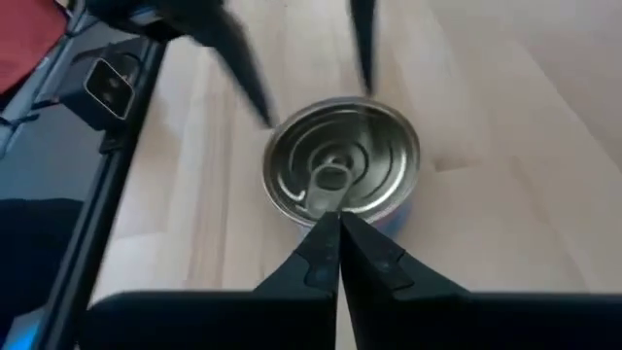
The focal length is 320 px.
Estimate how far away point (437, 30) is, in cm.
27.4
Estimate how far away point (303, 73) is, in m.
0.283
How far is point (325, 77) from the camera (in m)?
0.274
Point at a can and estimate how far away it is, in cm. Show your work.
Location: (348, 131)
Endpoints: (264, 162), (418, 169)
Apparent span = sqrt((418 - 264)**2 + (169 - 162)**2) = 154 px
Real span ~ 7.5 cm
Depth = focal length * real span / apparent span = 320 * 7.5 / 154 = 15.6 cm
